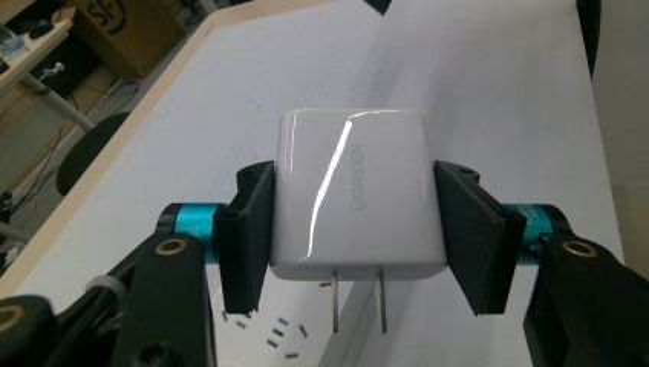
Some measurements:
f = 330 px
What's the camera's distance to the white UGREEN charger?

I'd estimate 7.9 cm.

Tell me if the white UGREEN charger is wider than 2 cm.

Yes.

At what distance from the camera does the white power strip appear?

Somewhere near 18.8 cm.

